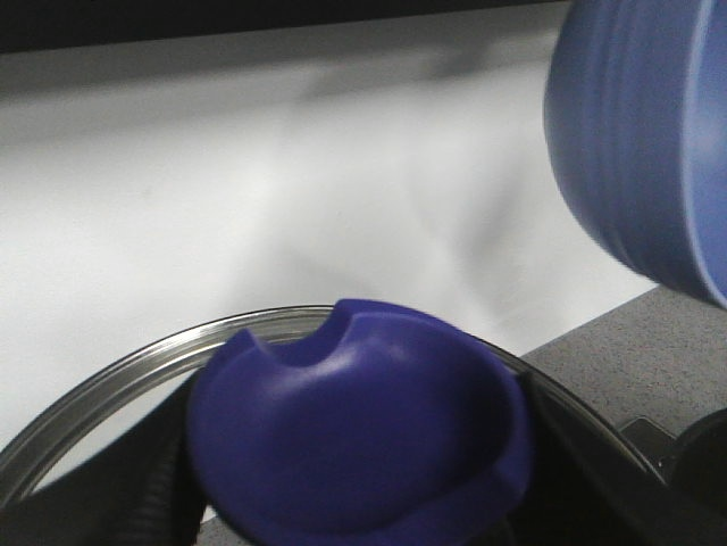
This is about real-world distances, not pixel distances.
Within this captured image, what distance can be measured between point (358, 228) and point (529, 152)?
0.145 meters

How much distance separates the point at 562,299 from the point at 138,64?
398 mm

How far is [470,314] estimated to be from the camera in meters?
0.432

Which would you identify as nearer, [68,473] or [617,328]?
[68,473]

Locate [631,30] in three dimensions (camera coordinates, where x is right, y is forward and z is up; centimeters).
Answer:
(8.7, 18.4, 7.2)

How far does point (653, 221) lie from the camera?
7.65 inches

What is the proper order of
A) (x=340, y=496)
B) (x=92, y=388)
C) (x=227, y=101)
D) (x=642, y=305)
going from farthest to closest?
(x=642, y=305) > (x=227, y=101) > (x=92, y=388) > (x=340, y=496)

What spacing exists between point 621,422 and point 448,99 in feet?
0.928

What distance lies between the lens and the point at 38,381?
26.5 cm

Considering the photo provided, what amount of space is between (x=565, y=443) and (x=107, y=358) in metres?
0.249

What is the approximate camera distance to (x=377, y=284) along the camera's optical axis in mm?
364

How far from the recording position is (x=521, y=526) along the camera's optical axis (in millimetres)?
99

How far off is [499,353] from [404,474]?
0.385ft

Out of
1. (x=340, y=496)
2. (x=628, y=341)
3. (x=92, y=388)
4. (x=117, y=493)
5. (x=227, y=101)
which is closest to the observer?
(x=117, y=493)

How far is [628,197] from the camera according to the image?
198 mm

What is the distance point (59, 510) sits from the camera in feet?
0.219

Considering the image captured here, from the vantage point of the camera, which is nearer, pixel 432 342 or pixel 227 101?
pixel 432 342

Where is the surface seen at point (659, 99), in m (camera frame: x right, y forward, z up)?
(0.094, 0.179, 0.048)

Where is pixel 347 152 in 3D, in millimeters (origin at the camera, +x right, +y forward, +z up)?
(-9, 308, 53)

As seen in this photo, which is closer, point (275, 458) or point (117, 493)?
point (117, 493)

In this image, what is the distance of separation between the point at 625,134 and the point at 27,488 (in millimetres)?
209

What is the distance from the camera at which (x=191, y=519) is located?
93mm

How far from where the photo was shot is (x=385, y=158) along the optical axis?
32.4 cm
